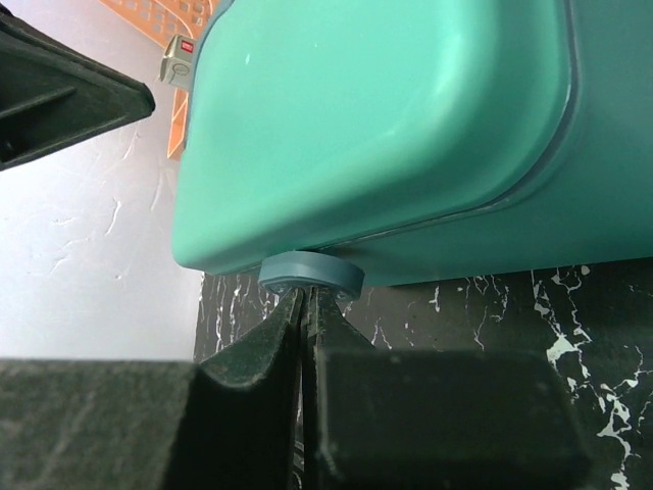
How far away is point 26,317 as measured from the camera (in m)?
0.568

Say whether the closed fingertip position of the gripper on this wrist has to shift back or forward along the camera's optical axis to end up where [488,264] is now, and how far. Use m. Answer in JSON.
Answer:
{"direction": "forward", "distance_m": 0.030}

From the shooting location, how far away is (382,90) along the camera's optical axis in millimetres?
90

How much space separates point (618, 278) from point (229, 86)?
0.193m

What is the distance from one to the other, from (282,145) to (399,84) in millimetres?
51

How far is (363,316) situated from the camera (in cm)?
31.9

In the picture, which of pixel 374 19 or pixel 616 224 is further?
pixel 616 224

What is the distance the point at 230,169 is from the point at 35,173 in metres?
0.588

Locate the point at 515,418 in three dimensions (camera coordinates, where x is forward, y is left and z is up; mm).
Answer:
(31, -15, -13)

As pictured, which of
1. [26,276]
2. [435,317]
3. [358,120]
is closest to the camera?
[358,120]

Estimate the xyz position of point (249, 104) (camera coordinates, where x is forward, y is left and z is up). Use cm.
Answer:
(15.5, 3.0, 5.6)

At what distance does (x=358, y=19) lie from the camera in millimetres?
103

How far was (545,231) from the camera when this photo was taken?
12.8 centimetres

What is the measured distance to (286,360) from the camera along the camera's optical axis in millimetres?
88

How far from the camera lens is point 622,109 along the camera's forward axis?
89 mm

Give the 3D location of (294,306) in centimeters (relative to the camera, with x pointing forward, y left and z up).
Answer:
(11.8, 1.0, -1.7)

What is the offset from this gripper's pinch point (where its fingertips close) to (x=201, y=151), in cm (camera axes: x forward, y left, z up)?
(4.3, 5.2, 6.3)

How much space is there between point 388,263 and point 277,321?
0.266ft

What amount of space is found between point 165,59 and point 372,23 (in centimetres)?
39.9

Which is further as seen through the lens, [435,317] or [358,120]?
[435,317]

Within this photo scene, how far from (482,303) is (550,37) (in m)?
0.177

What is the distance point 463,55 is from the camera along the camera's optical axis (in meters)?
0.074

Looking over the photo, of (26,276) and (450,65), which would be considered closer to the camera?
(450,65)

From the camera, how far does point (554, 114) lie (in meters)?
0.079

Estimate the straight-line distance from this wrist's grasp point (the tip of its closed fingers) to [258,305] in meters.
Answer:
0.344

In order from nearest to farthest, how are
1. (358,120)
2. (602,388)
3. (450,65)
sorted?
(450,65) < (358,120) < (602,388)

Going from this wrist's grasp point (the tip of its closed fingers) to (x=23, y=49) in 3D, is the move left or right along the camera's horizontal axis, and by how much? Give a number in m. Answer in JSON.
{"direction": "left", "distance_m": 0.135}
